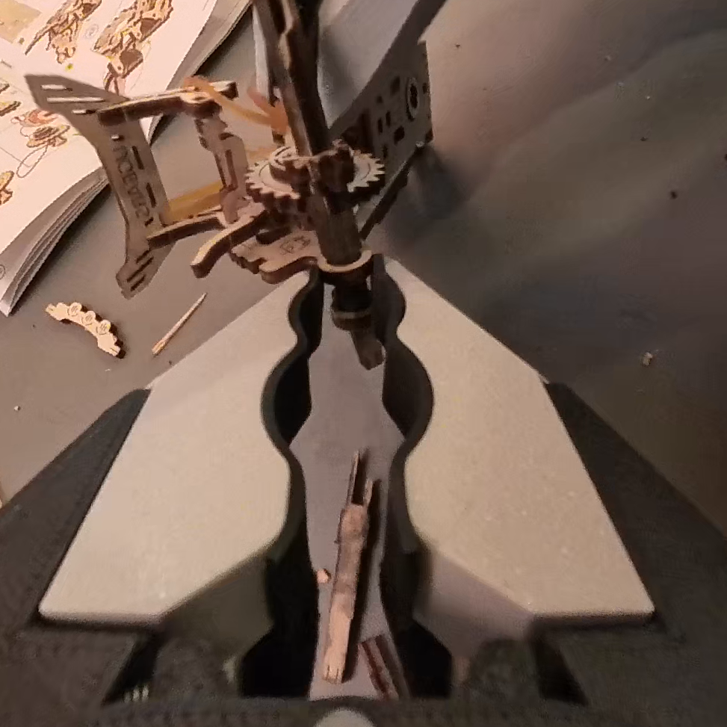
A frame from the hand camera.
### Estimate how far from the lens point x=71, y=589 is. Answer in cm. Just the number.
6.6

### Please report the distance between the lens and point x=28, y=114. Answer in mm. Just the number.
255

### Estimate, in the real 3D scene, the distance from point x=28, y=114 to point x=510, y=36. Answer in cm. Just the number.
20.5

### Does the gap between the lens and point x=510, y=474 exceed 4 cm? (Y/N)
Y

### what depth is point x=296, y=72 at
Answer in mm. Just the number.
116

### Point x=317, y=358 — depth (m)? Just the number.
0.188

